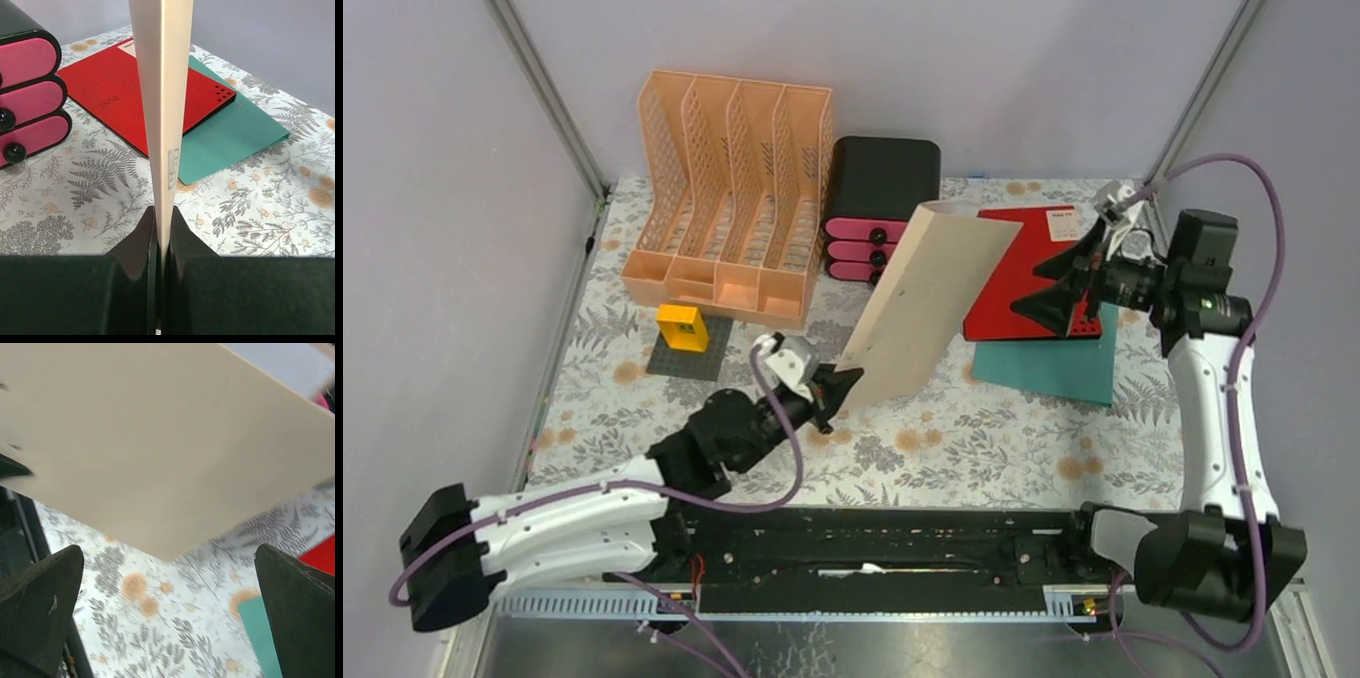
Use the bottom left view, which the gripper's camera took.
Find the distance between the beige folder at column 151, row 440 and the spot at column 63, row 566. roughly 12.1 centimeters
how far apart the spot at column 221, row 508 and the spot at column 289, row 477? roughly 7.3 centimeters
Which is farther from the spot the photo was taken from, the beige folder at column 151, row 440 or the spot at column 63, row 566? the beige folder at column 151, row 440
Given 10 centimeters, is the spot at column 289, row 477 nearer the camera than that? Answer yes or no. no
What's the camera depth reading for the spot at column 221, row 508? roughly 26.0 centimeters
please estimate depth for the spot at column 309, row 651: roughly 9.1 centimeters
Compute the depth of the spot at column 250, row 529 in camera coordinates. roughly 45.4 centimeters
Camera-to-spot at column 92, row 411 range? roughly 20.7 centimeters
